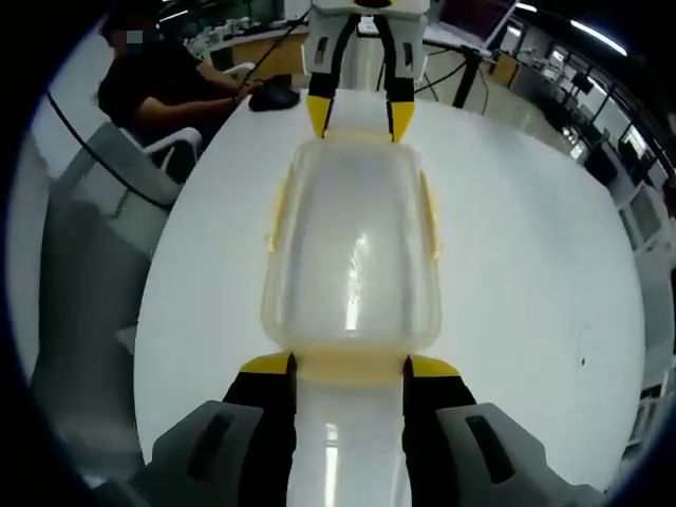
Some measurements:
Along the camera's viewing axis, pixel (433, 139) is 29 cm out.
The camera's distance to pixel (207, 389) is greater than its distance to pixel (408, 361) by 5 cm.
Straight-line distance, pixel (433, 139) to pixel (408, 361): 31 cm.
Looking through the camera, pixel (362, 258) is about 18 cm away.
